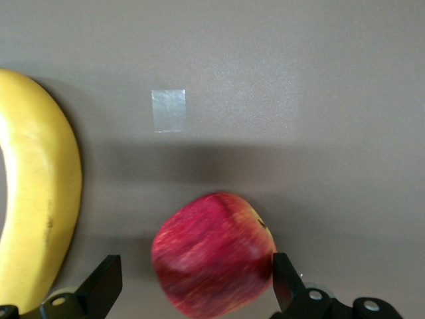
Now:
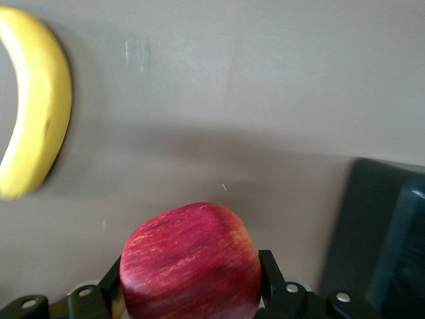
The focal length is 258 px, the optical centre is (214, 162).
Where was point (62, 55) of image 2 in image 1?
[64, 124]
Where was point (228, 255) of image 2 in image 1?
moved
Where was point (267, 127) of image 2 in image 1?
[357, 187]
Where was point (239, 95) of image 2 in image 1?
[314, 148]
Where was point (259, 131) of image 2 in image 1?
[347, 194]
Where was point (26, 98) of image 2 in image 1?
[17, 194]
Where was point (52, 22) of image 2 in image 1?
[49, 80]
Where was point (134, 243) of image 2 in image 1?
moved
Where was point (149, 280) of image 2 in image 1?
moved
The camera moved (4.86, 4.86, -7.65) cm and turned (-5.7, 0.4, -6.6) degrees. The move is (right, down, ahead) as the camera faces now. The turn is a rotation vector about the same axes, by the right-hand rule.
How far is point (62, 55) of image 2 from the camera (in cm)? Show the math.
Same point in image 1: (64, 124)
Lens distortion: small
Corrected for the turn = (64, 124) rotated by (5.7, -0.4, 6.6) degrees = (65, 79)
Disparity in y = 79 - 55 = 24 px
Pixels from centre = 79 - 162 = -83 px
Depth = (focal length * move down - pixels from centre * move ahead) / disparity = (258 * 4.86 - (-83) * (-7.65)) / 24 = (1253.88 - 634.95) / 24 = 618.93 / 24 = 25.8 cm
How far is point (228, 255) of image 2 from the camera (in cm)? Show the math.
Same point in image 1: it moved, so can't triangulate
Depth by eye ~ 12.6 cm
